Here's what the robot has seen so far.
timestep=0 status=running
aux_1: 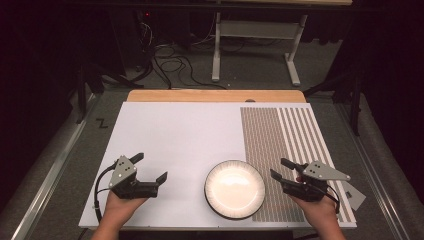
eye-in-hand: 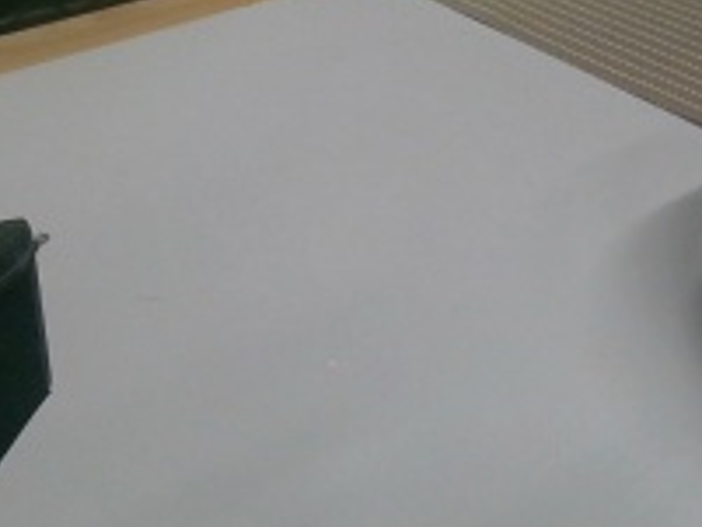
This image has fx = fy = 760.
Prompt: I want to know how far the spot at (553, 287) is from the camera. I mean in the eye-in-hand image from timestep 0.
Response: approximately 282 mm

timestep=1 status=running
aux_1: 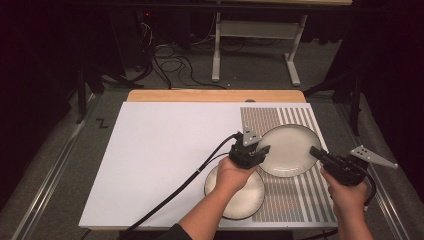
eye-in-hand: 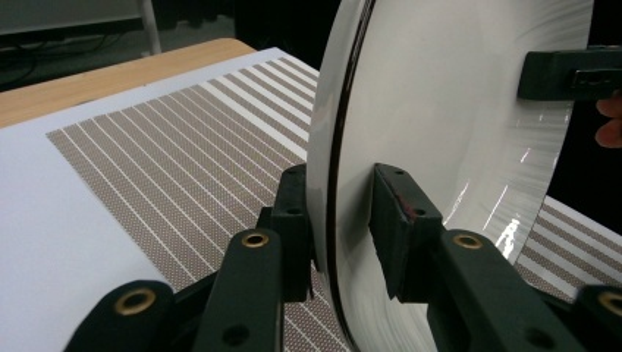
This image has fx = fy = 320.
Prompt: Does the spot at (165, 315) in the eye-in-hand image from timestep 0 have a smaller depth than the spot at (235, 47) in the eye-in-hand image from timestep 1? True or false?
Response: true

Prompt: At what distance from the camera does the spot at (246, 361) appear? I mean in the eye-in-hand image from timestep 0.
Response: approximately 254 mm

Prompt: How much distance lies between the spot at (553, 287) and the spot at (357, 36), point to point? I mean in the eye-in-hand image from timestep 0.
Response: approximately 223 mm

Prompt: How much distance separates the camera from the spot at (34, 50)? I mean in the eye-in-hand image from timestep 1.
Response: approximately 1384 mm

